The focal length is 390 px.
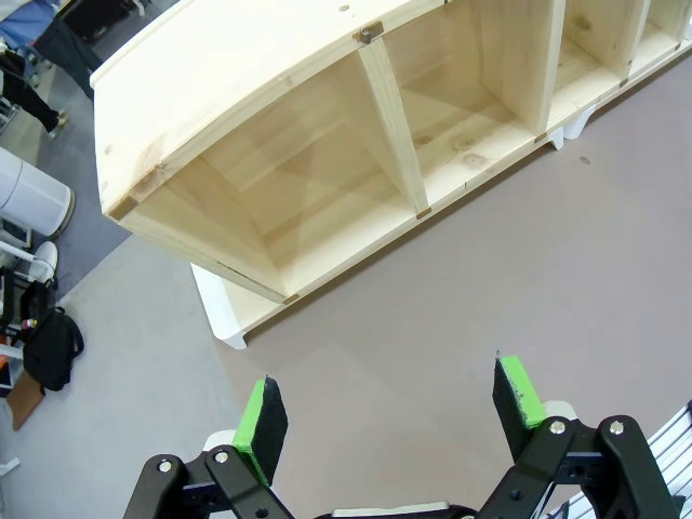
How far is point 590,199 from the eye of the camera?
454mm

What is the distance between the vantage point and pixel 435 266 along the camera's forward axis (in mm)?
495

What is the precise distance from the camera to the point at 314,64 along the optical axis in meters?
0.217

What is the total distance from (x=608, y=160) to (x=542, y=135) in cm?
12.9

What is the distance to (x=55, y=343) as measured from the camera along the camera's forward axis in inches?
68.04

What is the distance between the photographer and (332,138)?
525mm

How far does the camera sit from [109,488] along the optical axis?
1521 mm

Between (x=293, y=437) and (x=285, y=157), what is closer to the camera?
(x=293, y=437)

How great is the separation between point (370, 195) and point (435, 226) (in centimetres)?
10.0

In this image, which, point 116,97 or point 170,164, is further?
point 116,97

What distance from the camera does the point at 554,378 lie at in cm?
40.9

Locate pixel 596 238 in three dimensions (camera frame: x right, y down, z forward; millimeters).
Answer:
(326, -35, 438)

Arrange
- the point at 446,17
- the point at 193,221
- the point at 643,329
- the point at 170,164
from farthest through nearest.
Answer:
the point at 446,17
the point at 643,329
the point at 193,221
the point at 170,164

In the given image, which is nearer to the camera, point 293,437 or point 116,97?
point 116,97

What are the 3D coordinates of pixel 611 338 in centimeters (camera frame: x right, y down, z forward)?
(32.5, 9.0, 39.7)

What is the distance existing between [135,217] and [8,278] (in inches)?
98.14

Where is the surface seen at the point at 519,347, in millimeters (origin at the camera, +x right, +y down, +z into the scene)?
(209, 99, 433)

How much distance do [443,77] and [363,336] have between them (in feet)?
1.226

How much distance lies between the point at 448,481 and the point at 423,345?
17.4 centimetres

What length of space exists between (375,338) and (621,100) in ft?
1.764

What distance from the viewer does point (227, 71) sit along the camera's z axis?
0.746ft

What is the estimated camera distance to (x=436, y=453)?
427 millimetres

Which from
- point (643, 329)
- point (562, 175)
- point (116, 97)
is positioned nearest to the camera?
point (116, 97)
